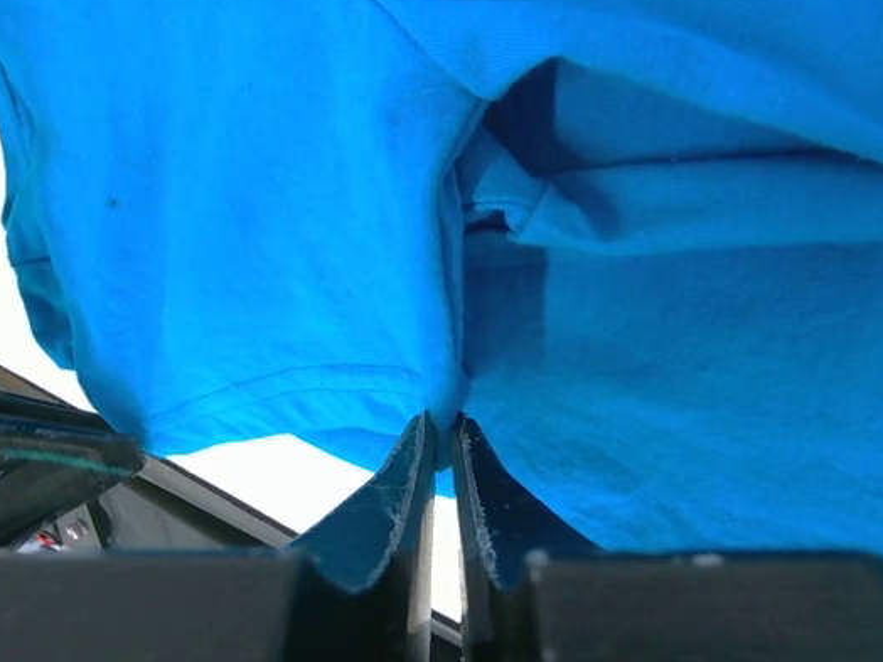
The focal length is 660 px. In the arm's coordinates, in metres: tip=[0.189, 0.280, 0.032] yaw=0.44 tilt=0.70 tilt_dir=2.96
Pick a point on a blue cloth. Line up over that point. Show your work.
Blue cloth: pixel (641, 202)
Spot straight below the gripper: (478, 402)
Error right in the image ≈ 0.034 m
Error up in the image ≈ 0.054 m
Image right, in the arm's axes = (cos(yaw), sin(yaw)) = (cos(0.44), sin(0.44)) = (0.905, 0.426)
Image up, in the arm's axes = (-sin(yaw), cos(yaw)) = (-0.426, 0.905)
Move = error right × image right + error up × image up = 0.034 × (0.905, 0.426) + 0.054 × (-0.426, 0.905) = (0.008, 0.063) m
Target = tip + move = (0.189, 0.280) + (0.008, 0.063) = (0.197, 0.343) m
Length of the move = √(0.008² + 0.063²) = 0.064 m
Lined up before moving (within 0.02 m)? 0.064 ≥ 0.02, so no
